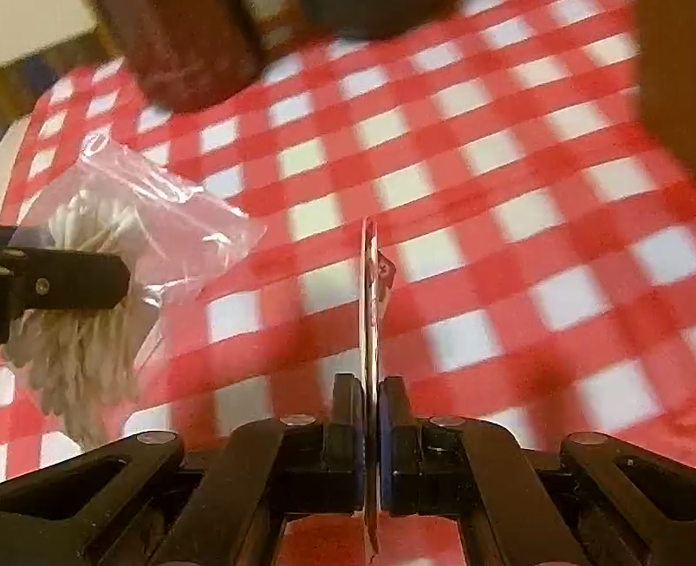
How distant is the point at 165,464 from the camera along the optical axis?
85 millimetres

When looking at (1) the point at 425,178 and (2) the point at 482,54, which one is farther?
(2) the point at 482,54

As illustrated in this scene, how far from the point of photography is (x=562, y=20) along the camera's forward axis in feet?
1.350

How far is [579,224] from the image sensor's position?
1.015ft

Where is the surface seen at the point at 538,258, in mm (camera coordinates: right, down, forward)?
(93, -11, 306)

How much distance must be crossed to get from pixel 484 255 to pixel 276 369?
0.117 metres

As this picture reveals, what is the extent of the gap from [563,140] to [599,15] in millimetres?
133

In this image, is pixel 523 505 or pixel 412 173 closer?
pixel 523 505

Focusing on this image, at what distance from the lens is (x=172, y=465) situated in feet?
0.287

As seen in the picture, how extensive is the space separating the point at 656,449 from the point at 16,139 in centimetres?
139.3

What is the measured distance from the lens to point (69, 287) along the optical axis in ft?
0.522

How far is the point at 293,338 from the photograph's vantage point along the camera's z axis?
322 millimetres

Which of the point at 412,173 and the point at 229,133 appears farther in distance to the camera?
the point at 229,133

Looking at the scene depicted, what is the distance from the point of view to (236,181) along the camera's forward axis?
1.344ft

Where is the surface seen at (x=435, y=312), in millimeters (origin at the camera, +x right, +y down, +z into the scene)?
(42, 14, 308)

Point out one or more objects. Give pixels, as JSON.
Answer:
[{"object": "thin flat packet", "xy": [373, 295]}]

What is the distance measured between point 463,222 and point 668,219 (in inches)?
4.22

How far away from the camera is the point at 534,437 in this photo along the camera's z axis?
0.256 meters
